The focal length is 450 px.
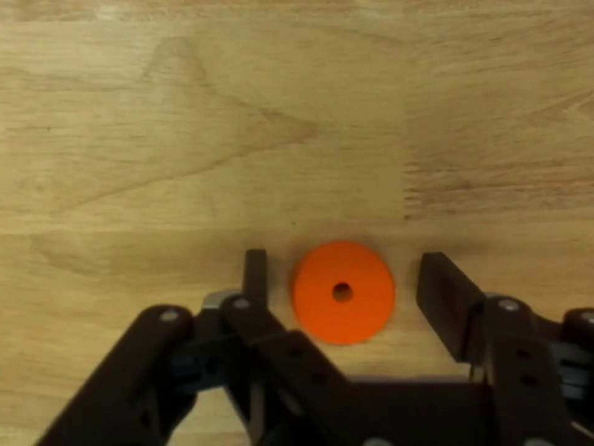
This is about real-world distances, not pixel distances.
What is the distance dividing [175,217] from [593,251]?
157 mm

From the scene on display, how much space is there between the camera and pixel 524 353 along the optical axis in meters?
0.099

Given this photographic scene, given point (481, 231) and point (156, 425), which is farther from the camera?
point (481, 231)

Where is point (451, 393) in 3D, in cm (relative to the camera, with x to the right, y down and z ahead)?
(3.1, 3.5, 9.5)

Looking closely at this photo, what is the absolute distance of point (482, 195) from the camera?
175 mm

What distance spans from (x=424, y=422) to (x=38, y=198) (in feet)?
0.476

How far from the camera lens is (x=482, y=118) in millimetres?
174

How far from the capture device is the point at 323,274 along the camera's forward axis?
16.0 centimetres

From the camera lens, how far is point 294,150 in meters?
0.167

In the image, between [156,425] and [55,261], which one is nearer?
[156,425]

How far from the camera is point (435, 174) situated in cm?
17.3

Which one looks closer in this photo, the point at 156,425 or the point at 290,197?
the point at 156,425

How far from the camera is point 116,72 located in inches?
6.31

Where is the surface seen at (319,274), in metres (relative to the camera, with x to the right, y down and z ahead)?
(0.008, 0.018, 0.160)

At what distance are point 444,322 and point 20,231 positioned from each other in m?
0.151

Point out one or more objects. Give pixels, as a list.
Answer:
- flat red-orange ring (368, 310)

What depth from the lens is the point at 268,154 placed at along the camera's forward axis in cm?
16.6

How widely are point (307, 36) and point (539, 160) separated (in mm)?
97
